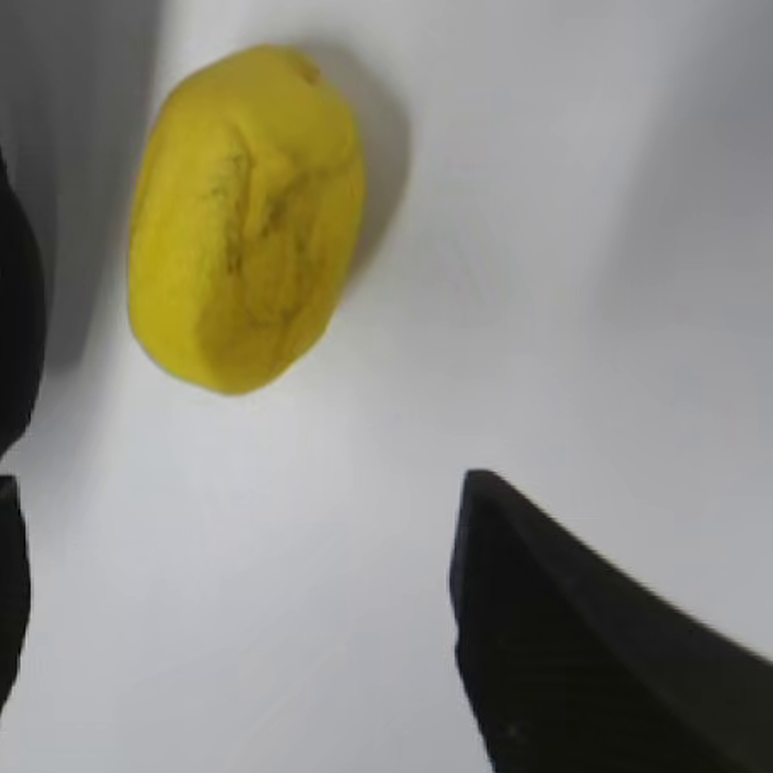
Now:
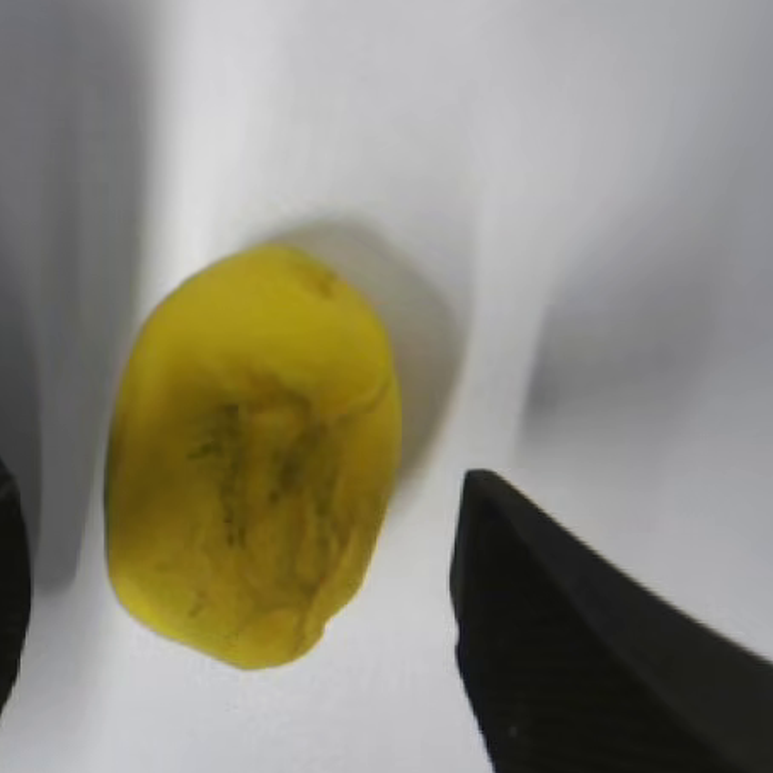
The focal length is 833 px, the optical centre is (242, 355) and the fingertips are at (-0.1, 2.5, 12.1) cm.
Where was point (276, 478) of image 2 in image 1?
[268, 217]
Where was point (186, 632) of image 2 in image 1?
[188, 352]
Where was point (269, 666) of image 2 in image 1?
[252, 389]
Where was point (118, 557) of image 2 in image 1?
[137, 288]
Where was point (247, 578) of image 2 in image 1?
[241, 299]
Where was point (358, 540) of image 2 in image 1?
[326, 281]
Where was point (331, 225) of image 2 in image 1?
[316, 39]
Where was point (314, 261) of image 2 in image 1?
[303, 57]
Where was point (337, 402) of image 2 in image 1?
[317, 161]
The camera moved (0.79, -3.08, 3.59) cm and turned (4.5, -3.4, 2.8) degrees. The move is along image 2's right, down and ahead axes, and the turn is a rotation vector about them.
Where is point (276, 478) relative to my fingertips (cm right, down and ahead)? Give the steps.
In image 1: (268, 217)
Lens distortion: small
Without the rotation = (268, 217) rotated by (-4.5, 3.4, -2.8) degrees = (312, 281)
Disparity in y = 281 - 478 = -197 px
Pixels from centre = 281 - 355 = -74 px
Depth = (focal length * move down - pixels from centre * move ahead) / disparity = (833 * (-3.08) - (-74) * 3.59) / (-197) = (-2565.64 - (-265.66)) / (-197) = -2299.98 / (-197) = 11.7 cm
Right of the camera = (x - centre x) * depth / focal length = (276 - 242) * 11.7 / 833 = 0.5 cm
Down from the camera = (y - centre y) * depth / focal length = (478 - 355) * 11.7 / 833 = 1.7 cm
From the fingertips = (right, down, depth) - fingertips = (0.5, 1.7, 11.7) - (-0.1, 2.5, 12.1) = (0.6, -0.8, -0.4) cm
Between the fingers? yes
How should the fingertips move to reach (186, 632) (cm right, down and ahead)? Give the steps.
In image 1: (188, 352)
Lens distortion: small
Without the rotation = (188, 352) rotated by (-4.5, 3.4, -2.8) degrees = (239, 419)
Disparity in y = 419 - 632 = -213 px
Pixels from centre = 419 - 355 = 64 px
Depth = (focal length * move down - pixels from centre * move ahead) / disparity = (833 * (-3.08) - 64 * 3.59) / (-213) = (-2565.64 - 229.76) / (-213) = -2795.4 / (-213) = 13.1 cm
Right of the camera = (x - centre x) * depth / focal length = (186 - 242) * 13.1 / 833 = -0.9 cm
Down from the camera = (y - centre y) * depth / focal length = (632 - 355) * 13.1 / 833 = 4.4 cm
From the fingertips = (right, down, depth) - fingertips = (-0.9, 4.4, 13.1) - (-0.1, 2.5, 12.1) = (-0.8, 1.9, 1.0) cm
Between the fingers? no
